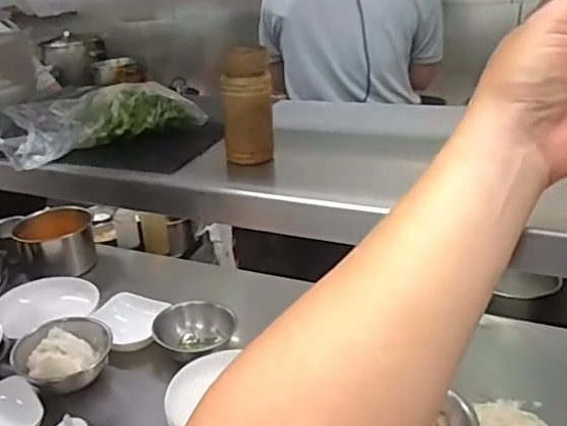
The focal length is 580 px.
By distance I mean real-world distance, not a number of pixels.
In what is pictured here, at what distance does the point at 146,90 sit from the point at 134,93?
0.040 feet

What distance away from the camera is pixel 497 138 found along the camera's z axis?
1.041 feet

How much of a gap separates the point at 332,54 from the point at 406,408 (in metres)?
1.330

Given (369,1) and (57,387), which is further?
(369,1)

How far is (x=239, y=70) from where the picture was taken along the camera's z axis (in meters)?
0.498

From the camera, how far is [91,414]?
0.967 meters

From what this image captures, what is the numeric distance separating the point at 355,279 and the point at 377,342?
0.109ft

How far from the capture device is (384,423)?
26.8 centimetres

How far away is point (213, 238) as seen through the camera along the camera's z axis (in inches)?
65.79

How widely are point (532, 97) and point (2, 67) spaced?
23.73 inches

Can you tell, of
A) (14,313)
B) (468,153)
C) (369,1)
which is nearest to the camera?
(468,153)

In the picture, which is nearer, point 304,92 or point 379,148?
point 379,148

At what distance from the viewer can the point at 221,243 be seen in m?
1.684

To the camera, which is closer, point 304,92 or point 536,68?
point 536,68

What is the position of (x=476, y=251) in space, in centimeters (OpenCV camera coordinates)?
(9.4, 1.9, 30.6)

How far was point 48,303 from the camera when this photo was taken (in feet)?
3.719

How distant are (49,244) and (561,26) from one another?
3.968 ft

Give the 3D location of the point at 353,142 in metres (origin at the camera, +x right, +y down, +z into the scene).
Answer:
(0.065, -0.068, 0.579)

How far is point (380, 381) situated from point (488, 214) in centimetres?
10.6

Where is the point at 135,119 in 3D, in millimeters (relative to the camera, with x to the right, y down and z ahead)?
(-153, -97, 592)

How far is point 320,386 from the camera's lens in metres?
0.256

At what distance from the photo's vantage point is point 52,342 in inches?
38.97

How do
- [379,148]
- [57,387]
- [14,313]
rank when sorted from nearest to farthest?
[379,148]
[57,387]
[14,313]
